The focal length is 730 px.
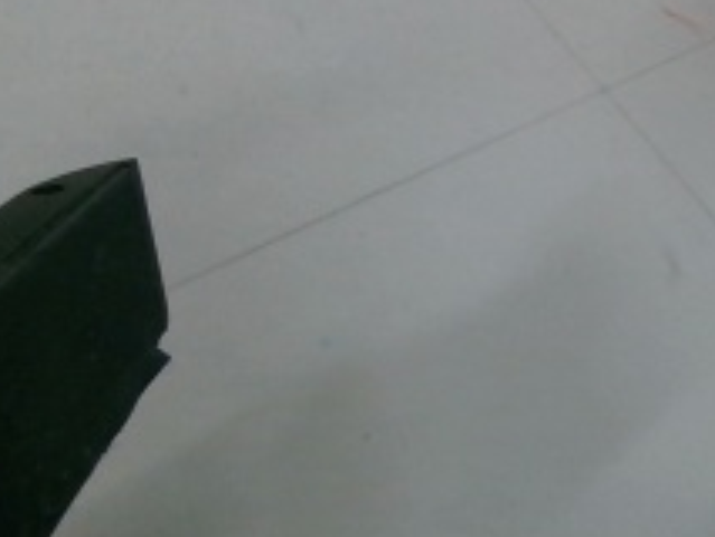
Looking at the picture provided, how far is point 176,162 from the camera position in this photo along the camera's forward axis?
0.161m

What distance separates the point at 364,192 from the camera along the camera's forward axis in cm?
16.1

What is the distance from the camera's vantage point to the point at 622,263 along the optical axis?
159 millimetres

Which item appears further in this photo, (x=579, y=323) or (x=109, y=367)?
(x=579, y=323)

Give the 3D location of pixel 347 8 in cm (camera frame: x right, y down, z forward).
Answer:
(-0.2, -6.6, 18.6)

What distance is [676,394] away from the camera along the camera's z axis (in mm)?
146

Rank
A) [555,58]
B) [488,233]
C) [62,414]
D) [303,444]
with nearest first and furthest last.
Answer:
[62,414] → [303,444] → [488,233] → [555,58]

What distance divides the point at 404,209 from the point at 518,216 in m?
0.026

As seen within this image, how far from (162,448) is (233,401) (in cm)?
1.4

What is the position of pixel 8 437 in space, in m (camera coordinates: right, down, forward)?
(-0.029, 0.014, 0.068)

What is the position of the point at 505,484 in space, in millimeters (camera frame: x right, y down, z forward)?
(28, 41, 135)

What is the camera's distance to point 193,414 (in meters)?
0.137

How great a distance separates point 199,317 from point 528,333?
0.214 ft

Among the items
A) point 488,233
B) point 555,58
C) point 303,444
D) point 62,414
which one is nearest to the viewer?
point 62,414

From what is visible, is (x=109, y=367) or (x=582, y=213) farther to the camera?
(x=582, y=213)

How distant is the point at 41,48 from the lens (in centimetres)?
17.0

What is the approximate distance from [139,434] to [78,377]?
0.205 feet

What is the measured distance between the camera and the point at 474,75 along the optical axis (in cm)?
18.0

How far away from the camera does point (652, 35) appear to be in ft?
0.635

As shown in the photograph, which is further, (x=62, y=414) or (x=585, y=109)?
(x=585, y=109)

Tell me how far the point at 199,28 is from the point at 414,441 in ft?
0.354

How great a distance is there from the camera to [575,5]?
19.6 centimetres

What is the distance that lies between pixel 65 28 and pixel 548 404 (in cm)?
13.4
